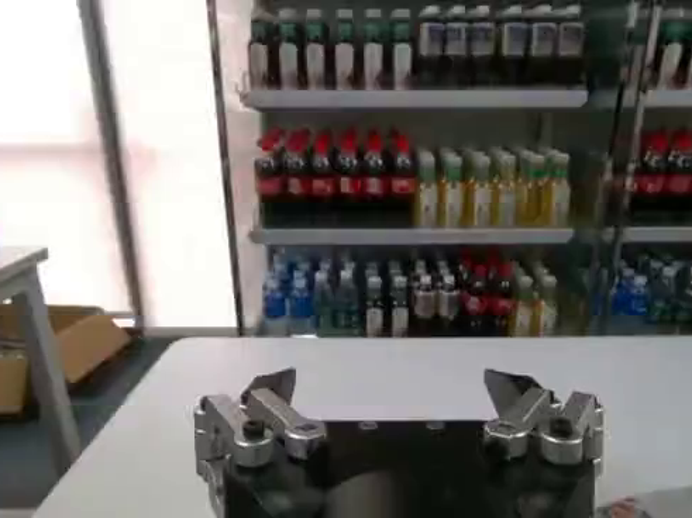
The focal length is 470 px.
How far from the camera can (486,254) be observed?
1412mm

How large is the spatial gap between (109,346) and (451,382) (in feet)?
5.789

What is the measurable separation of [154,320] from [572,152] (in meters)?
1.777

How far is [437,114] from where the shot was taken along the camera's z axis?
1497 mm

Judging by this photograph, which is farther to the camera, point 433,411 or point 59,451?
point 59,451

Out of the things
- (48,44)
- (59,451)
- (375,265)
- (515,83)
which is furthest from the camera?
(48,44)

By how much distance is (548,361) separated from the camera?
49.3cm

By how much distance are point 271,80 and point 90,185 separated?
1.098 m

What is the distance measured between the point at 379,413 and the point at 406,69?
0.988 meters

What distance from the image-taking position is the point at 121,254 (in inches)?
76.89

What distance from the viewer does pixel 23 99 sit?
181.7 centimetres

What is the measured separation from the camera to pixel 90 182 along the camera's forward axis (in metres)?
1.905

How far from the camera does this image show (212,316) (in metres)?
2.069

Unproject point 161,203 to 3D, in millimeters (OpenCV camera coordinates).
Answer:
(-746, -224, 1914)

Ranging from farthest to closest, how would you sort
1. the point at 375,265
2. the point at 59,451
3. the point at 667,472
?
the point at 375,265 → the point at 59,451 → the point at 667,472

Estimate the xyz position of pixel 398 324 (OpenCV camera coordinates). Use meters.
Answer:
(0.152, 0.190, 1.339)

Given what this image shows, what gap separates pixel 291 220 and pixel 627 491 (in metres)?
1.064

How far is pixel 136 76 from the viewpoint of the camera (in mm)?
1768

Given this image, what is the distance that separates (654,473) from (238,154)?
1.109 meters

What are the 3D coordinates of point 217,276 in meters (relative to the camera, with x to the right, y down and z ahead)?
(-0.546, 0.076, 2.010)

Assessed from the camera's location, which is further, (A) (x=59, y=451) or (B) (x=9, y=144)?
(B) (x=9, y=144)

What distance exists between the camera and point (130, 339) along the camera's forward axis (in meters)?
2.070
